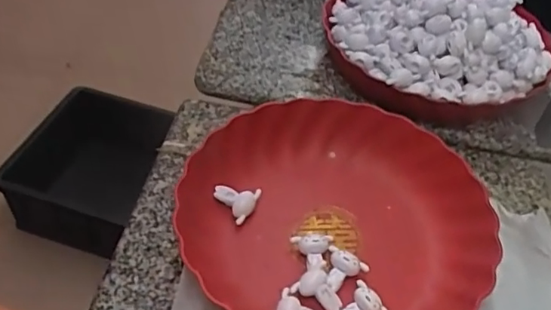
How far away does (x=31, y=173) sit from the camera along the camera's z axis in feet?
4.108

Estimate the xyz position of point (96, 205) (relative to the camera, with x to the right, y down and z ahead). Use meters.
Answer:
(-0.395, 0.112, 1.196)

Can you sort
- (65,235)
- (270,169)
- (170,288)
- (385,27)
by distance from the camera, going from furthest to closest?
1. (65,235)
2. (385,27)
3. (270,169)
4. (170,288)

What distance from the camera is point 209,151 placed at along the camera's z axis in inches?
18.37

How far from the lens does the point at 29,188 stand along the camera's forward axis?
123.0 centimetres

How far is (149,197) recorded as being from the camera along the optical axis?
1.546ft

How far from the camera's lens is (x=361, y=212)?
49.5 centimetres

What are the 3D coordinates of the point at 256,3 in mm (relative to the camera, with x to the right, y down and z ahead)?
(-25, -193, 707)

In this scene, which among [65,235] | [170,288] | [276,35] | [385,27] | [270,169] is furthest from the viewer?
[65,235]

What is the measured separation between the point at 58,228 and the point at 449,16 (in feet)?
3.446

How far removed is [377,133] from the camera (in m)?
0.515

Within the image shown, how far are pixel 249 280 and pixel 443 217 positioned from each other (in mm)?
175

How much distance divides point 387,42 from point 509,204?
195 mm

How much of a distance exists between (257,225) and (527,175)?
276 millimetres

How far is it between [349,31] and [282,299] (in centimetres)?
31.6

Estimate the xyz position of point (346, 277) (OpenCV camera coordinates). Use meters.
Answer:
(0.056, 0.096, 0.420)

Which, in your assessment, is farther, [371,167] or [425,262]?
[371,167]

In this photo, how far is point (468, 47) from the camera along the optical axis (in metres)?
0.529

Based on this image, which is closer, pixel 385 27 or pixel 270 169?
pixel 270 169

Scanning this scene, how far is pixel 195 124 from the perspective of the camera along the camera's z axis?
0.546 meters

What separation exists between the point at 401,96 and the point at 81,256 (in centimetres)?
103.8

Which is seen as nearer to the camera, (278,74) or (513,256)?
(513,256)

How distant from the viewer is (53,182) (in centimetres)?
124.2
